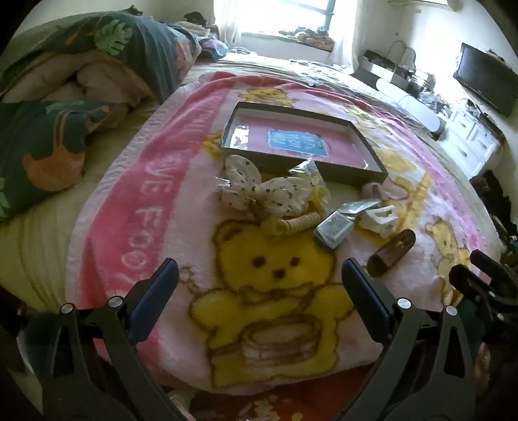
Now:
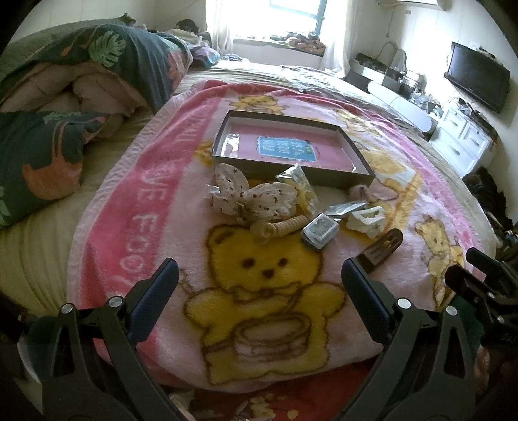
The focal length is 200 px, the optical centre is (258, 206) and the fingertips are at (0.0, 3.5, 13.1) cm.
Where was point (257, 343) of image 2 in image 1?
[265, 347]
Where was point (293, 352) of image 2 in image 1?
[302, 356]
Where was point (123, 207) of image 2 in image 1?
[126, 199]
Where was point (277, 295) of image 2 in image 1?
[288, 296]
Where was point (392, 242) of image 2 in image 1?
[404, 243]
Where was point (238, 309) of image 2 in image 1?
[246, 311]
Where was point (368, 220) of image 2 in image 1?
[381, 220]
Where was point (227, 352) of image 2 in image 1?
[233, 356]
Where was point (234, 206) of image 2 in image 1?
[245, 201]
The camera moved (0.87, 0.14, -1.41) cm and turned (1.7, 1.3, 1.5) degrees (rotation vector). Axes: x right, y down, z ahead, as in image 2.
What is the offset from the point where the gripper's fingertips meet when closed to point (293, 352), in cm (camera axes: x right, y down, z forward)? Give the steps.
In image 1: (302, 356)
Lens distortion: too large to triangulate
Depth ≈ 17.3 cm
Right of the camera ≈ 3.8 cm
Down from the camera ≈ 16.0 cm
From the fingertips = (right, down, depth) - fingertips = (3.8, 16.0, 17.3) - (0.0, 3.5, 13.1) = (3.8, 12.5, 4.2) cm
Would the fingertips close on that exact spot? no
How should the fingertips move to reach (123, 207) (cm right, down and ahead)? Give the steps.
In image 1: (126, 199)
Lens distortion: too large to triangulate
Depth ≈ 25.6 cm
Right of the camera ≈ -20.9 cm
Down from the camera ≈ 0.1 cm
From the fingertips = (right, down, depth) - fingertips = (-20.9, 0.1, 25.6) - (0.0, 3.5, 13.1) = (-20.9, -3.4, 12.5) cm
Would the fingertips close on that exact spot? no
